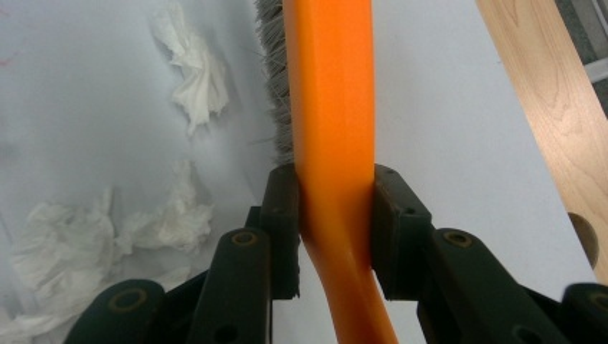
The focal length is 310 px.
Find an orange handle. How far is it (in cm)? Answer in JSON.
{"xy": [327, 25], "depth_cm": 8.1}
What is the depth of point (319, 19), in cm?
8.0
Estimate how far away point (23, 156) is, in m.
0.145
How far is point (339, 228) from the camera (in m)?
0.091
